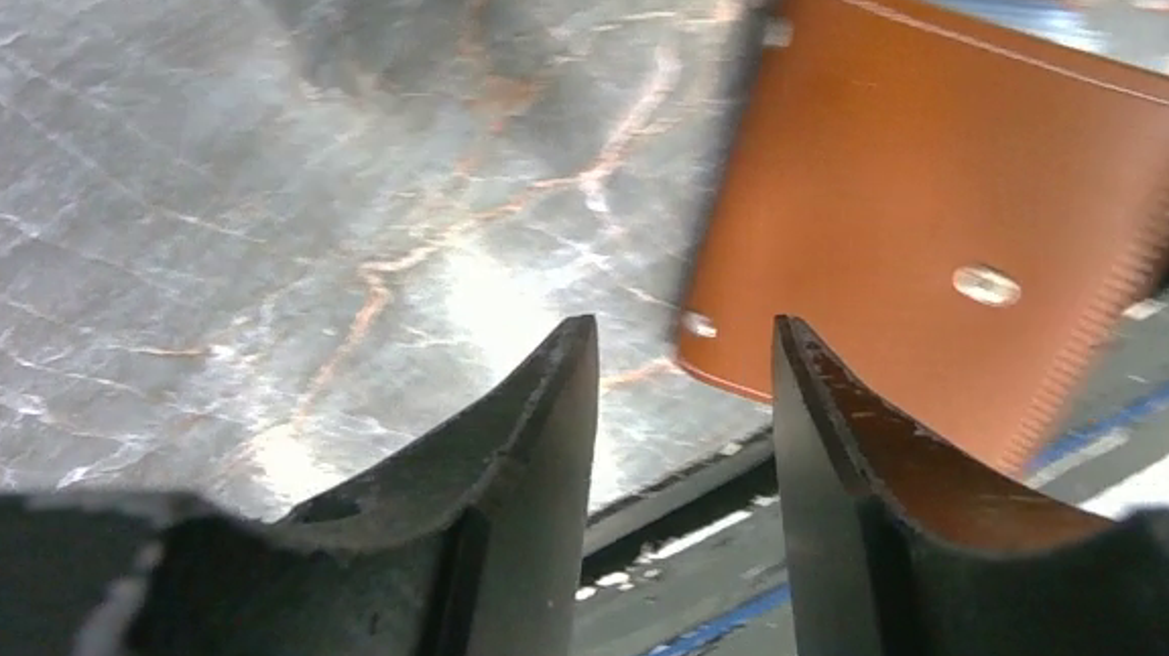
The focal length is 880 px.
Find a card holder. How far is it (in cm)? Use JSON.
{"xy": [964, 161], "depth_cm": 16.3}
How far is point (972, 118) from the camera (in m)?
0.158
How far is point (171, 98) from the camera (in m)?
0.143
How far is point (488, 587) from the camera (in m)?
0.068
